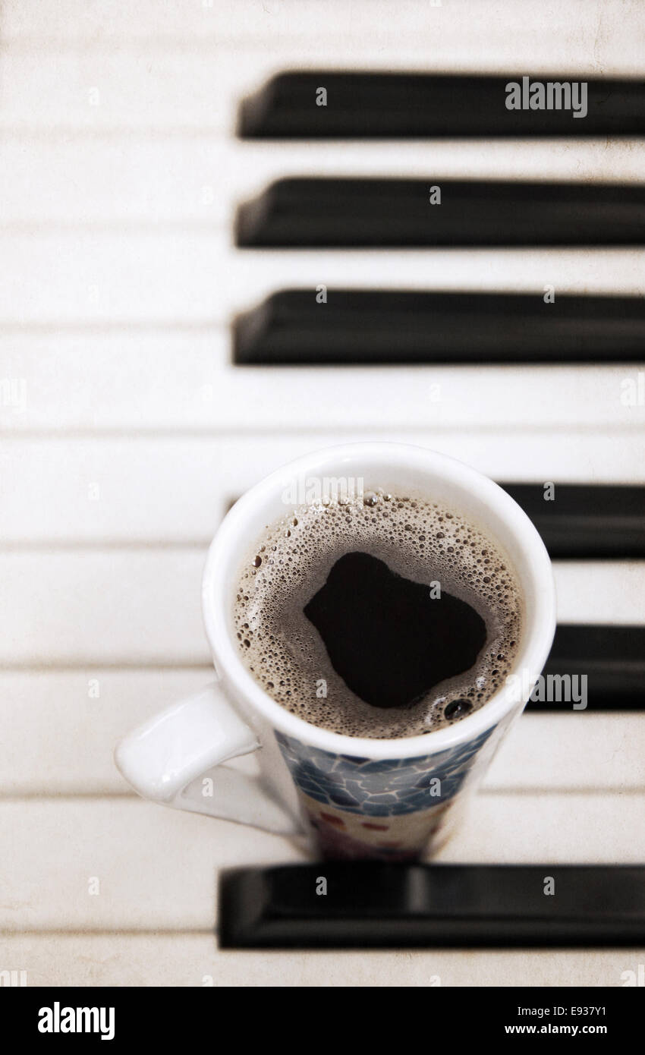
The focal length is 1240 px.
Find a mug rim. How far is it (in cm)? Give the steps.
Position in the image: (366, 744)
Opposite edges: (201, 598), (552, 605)
Span in pixels = sqrt((552 - 201)^2 + (605 - 598)^2) = 351 px
Real span: about 5.2 cm
Depth = focal length * real span / span in pixels = 1240 * 5.2 / 351 = 18.4 cm
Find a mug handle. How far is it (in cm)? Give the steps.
Position in the image: (202, 755)
Opposite edges: (140, 726), (301, 829)
Span in pixels = sqrt((301 - 140)^2 + (829 - 726)^2) = 191 px
Real span: about 2.9 cm
Depth = focal length * real span / span in pixels = 1240 * 2.9 / 191 = 18.8 cm
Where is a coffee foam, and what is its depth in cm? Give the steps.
Position in the image: (408, 555)
Opposite edges: (233, 618), (520, 591)
Span in pixels = sqrt((520 - 233)^2 + (618 - 591)^2) = 288 px
Real span: about 4.8 cm
Depth = focal length * real span / span in pixels = 1240 * 4.8 / 288 = 20.7 cm
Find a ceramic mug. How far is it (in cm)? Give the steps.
Position in the image: (305, 752)
Opposite edges: (241, 822), (495, 483)
Span in pixels = sqrt((495 - 241)^2 + (822 - 483)^2) = 424 px
Real span: about 6.4 cm
Depth = focal length * real span / span in pixels = 1240 * 6.4 / 424 = 18.7 cm
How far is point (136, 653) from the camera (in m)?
0.23
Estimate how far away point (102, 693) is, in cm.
22.7
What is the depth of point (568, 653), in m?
0.23
